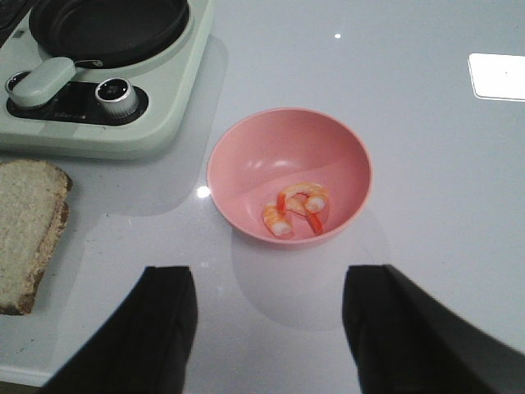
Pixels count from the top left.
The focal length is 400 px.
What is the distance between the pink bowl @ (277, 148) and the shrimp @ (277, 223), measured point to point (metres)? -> It's about 0.072 metres.
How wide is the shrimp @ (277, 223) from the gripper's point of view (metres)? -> I'd put it at 0.019 metres.
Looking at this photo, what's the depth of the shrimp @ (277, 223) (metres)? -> 0.351 metres or so.
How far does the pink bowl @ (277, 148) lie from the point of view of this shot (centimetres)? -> Around 37.4 centimetres.
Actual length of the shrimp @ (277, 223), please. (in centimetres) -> close to 3.1 centimetres
